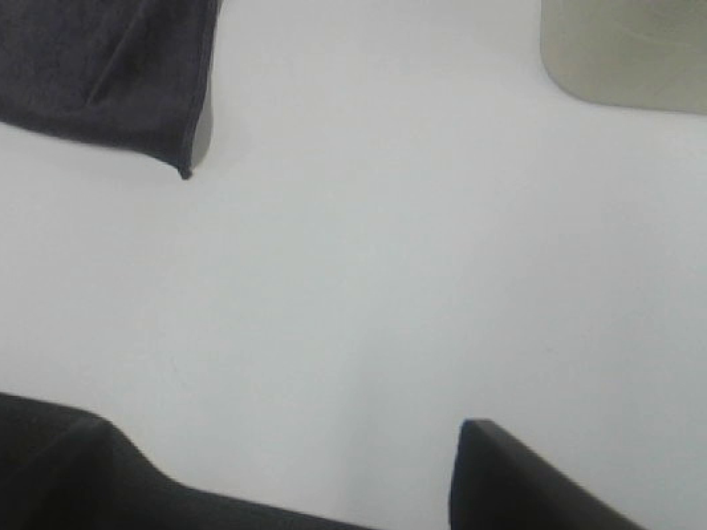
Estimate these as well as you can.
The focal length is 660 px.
To aim the arm at the dark charcoal towel at (101, 72), jog it 8.9 centimeters to the left and 5.7 centimeters up.
Ignoring sideways offset, the beige bin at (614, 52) is ahead of the fingertips along the gripper's pointing direction by 20.7 centimeters.
The approach-axis offset between the TCP and the dark charcoal towel at (101, 72) is 26.6 centimeters.
In the tool frame, the up-or-down offset from the tool line to the beige bin is 6.7 centimeters up.
